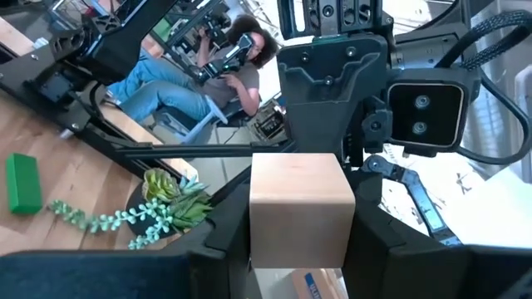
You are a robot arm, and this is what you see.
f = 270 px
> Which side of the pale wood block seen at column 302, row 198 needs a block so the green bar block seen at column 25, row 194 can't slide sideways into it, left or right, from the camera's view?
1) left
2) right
1) left
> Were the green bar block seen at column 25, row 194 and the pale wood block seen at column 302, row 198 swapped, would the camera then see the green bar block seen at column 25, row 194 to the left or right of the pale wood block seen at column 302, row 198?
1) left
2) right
2) right
